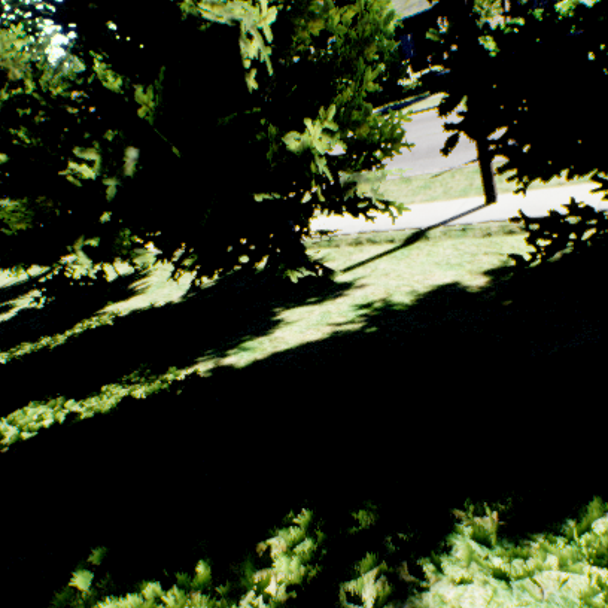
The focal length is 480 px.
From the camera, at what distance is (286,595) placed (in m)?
1.95

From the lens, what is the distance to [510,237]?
6.71 meters

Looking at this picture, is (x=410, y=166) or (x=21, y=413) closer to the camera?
(x=21, y=413)

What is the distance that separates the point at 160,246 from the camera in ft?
19.3

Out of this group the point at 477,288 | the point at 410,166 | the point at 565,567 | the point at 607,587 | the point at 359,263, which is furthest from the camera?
the point at 410,166

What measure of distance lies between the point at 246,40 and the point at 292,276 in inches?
98.8

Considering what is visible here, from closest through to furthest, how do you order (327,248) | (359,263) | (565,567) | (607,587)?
(607,587), (565,567), (359,263), (327,248)

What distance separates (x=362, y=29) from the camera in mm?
6012

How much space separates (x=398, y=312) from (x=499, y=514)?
12.0ft

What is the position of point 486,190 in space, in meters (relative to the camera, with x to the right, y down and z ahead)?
(3.00, -1.83, 7.74)

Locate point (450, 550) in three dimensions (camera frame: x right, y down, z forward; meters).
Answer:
(0.63, 1.06, 1.91)

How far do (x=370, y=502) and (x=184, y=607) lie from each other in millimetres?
982

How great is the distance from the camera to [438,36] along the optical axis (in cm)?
453

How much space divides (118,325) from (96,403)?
367cm

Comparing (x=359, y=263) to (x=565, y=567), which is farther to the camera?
(x=359, y=263)

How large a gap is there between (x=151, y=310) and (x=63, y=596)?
7.74m

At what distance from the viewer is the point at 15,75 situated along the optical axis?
9.96 metres

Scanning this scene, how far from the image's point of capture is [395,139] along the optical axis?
690 centimetres

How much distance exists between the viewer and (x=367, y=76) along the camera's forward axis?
542 cm

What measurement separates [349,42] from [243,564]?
6.60m

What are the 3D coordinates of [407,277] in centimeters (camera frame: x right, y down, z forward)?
(149, -35, 669)

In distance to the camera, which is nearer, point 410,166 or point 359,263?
point 359,263

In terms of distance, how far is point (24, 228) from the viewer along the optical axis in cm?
945
